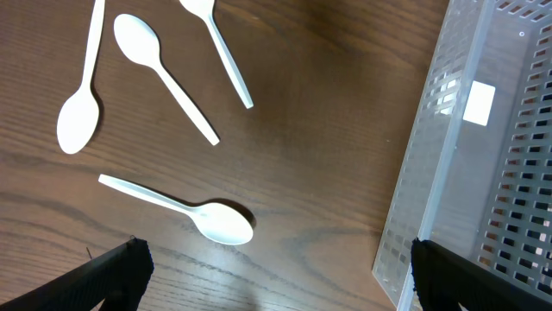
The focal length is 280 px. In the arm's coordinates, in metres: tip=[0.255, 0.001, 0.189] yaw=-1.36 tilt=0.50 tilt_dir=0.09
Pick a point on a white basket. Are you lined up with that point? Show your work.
White basket: at (472, 201)
Where the gripper would land: (264, 194)
Offset right in the image ≈ 0.228 m
Offset up in the image ≈ -0.007 m
Image right, in the arm's axes = (cos(yaw), sin(yaw)) = (cos(-1.36), sin(-1.36)) = (0.209, -0.978)
Image up, in the arm's axes = (-sin(yaw), cos(yaw)) = (0.978, 0.209)
Move = offset right * image right + offset up * image up = 0.228 * (0.209, -0.978) + (-0.007) * (0.978, 0.209) = (0.041, -0.224) m
New position = tip + move = (0.255, 0.001) + (0.041, -0.224) = (0.296, -0.223) m
Distance to move = sqrt(0.041^2 + (-0.224)^2) = 0.228 m
Lined up (within 0.02 m)? 0.228 >= 0.02, so no
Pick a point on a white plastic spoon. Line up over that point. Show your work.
White plastic spoon: at (79, 113)
Where the gripper would land: (264, 194)
Offset right in the image ≈ -0.186 m
Offset up in the image ≈ 0.080 m
Image right, in the arm's axes = (cos(yaw), sin(yaw)) = (cos(-1.36), sin(-1.36)) = (0.209, -0.978)
Image up, in the arm's axes = (-sin(yaw), cos(yaw)) = (0.978, 0.209)
Move = offset right * image right + offset up * image up = -0.186 * (0.209, -0.978) + 0.080 * (0.978, 0.209) = (0.039, 0.199) m
New position = tip + move = (0.255, 0.001) + (0.039, 0.199) = (0.294, 0.200) m
Distance to move = sqrt(0.039^2 + 0.199^2) = 0.203 m
Already lined up (within 0.02 m)? 0.203 >= 0.02, so no
